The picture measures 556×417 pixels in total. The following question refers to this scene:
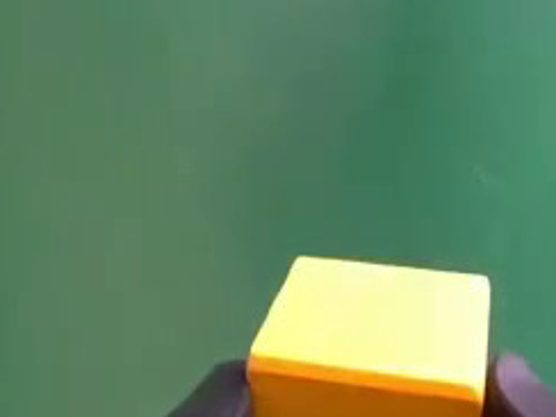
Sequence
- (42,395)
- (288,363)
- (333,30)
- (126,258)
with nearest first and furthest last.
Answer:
1. (288,363)
2. (42,395)
3. (126,258)
4. (333,30)

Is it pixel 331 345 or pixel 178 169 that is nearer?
pixel 331 345

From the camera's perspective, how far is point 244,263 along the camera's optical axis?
0.858 feet

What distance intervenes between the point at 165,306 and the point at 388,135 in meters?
0.104

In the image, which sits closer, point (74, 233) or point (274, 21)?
point (74, 233)

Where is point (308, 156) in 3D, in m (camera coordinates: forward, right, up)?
(0.280, 0.012, 0.019)

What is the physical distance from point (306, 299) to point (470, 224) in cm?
16.5

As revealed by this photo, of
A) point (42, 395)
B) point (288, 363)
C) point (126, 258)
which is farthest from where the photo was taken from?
point (126, 258)

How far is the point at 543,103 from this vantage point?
0.285m

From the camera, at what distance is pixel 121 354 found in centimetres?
24.9

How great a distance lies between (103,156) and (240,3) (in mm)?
88

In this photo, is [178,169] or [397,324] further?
[178,169]

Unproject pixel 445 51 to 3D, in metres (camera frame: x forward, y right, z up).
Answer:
(0.299, 0.067, 0.062)

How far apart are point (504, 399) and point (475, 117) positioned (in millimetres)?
209

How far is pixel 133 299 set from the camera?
0.846 feet

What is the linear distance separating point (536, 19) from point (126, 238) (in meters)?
0.184

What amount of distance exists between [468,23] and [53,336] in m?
0.200

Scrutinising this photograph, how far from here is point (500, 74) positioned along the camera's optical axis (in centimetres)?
29.2

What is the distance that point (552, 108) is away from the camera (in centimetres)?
28.3

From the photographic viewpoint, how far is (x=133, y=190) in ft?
0.912

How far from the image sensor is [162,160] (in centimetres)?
28.3

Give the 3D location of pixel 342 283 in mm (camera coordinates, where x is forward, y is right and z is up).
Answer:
(115, 10, -12)

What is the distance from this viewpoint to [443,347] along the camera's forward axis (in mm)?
100
